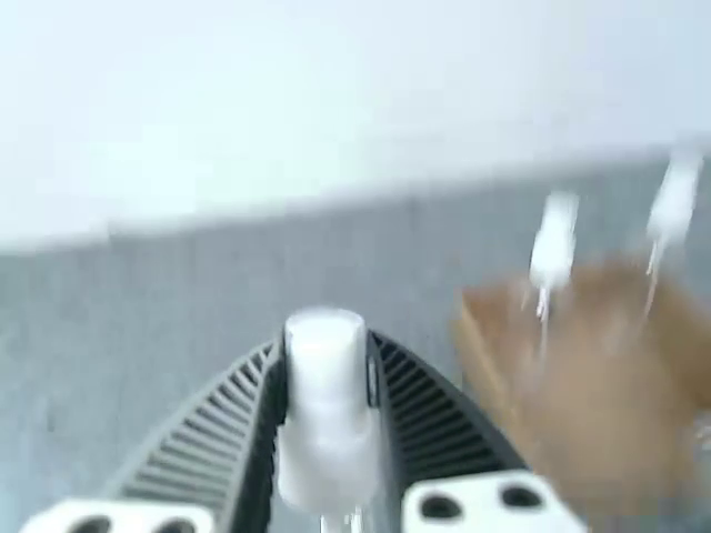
(1) The point at (638,471) is how far from the camera in mm?
Solution: I'd say 307mm.
(2) what is distance between the point at (638,471) and the point at (670,461)
Use mm.
Solution: That's roughly 22mm.
(3) Tell me: the point at (670,461) or the point at (696,110), which is nearer the camera?
Solution: It's the point at (670,461).
(4) The point at (626,68) is how far from the camera in mm?
Solution: Its depth is about 453mm.
(5) Estimate the camera's range to the point at (223,110). Use mm.
Solution: That's 450mm.
(6) Straight-line distance, the point at (626,68) to the point at (696,110) in mm?
Solution: The distance is about 96mm.
(7) Along the viewing direction, how far away is the point at (416,57) in mm?
Solution: Close to 430mm.
